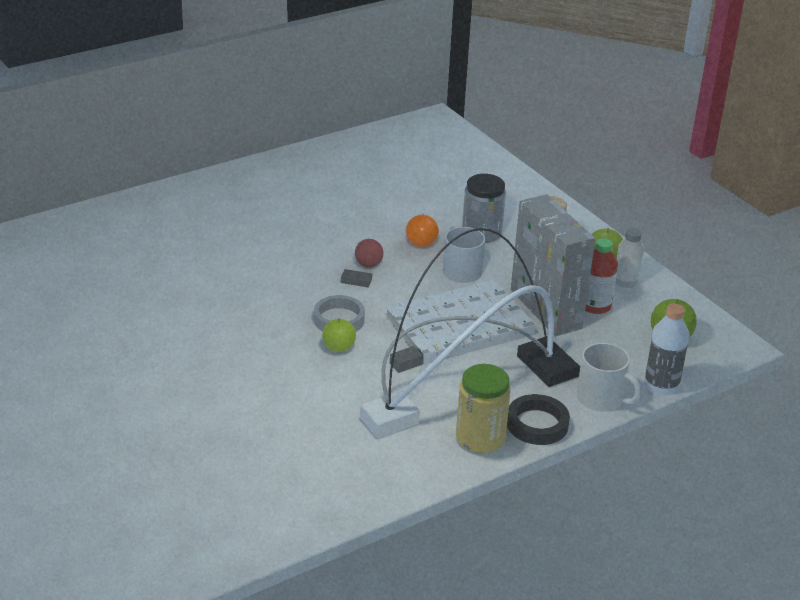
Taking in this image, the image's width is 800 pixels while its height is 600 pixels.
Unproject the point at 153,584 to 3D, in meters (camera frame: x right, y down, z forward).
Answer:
(-0.366, 0.423, 2.139)

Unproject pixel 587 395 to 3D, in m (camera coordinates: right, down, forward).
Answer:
(0.326, 0.166, 2.500)

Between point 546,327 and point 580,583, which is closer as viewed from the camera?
point 546,327

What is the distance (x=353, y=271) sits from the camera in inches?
110.31

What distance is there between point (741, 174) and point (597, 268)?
1895 millimetres

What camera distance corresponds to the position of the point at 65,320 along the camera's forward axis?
266.1 centimetres

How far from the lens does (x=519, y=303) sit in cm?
276.1

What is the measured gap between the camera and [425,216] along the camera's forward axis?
288.8cm

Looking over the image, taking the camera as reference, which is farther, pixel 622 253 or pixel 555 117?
pixel 555 117

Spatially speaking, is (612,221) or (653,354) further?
(612,221)

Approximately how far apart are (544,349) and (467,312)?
0.191m

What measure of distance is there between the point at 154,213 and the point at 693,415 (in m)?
1.466

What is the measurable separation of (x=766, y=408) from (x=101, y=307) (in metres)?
1.773

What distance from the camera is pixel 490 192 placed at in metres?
2.860

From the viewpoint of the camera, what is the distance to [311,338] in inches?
104.14

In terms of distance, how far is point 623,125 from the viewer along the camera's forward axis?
482.3cm

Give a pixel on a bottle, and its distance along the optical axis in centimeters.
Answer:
(630,259), 278.0 centimeters

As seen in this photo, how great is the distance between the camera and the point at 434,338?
8.598 feet
